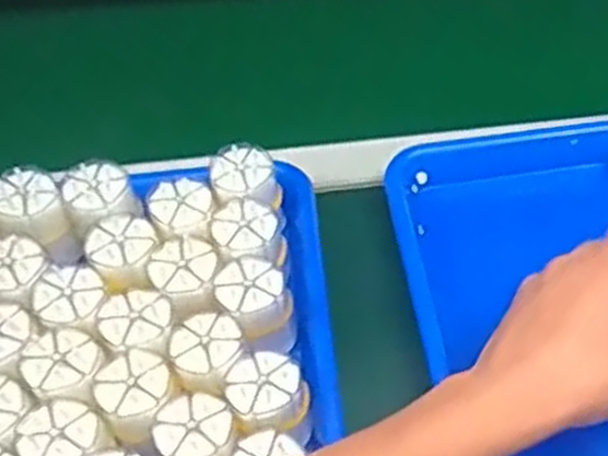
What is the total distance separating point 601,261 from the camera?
1.358 ft

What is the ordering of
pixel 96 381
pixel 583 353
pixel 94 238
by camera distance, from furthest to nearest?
pixel 94 238
pixel 96 381
pixel 583 353

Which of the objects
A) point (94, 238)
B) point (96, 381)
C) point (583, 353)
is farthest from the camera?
point (94, 238)

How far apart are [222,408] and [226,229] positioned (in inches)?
4.52

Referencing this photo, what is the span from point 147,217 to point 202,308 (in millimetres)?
75

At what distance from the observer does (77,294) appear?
1.627 ft

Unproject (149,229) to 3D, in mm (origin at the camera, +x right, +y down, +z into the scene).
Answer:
(-86, 2, 521)

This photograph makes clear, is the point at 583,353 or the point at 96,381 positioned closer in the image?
the point at 583,353

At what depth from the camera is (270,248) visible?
517 millimetres

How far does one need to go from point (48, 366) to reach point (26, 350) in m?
0.01

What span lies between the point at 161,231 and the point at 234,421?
132mm

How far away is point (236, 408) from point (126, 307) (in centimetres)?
8.7

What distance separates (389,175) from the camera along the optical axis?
1.913 ft

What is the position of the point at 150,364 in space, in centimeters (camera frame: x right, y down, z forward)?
(-7.8, 7.2, 46.3)

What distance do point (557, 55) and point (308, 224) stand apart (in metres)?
0.36

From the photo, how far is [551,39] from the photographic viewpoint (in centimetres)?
78.6

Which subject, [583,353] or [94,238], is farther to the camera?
[94,238]

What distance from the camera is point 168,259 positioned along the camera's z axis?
0.51m

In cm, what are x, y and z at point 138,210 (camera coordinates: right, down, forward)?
(-9.4, -0.9, 53.0)

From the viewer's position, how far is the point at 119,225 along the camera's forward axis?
0.52 m

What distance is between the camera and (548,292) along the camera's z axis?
0.41 m

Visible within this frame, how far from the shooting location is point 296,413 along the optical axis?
453 millimetres
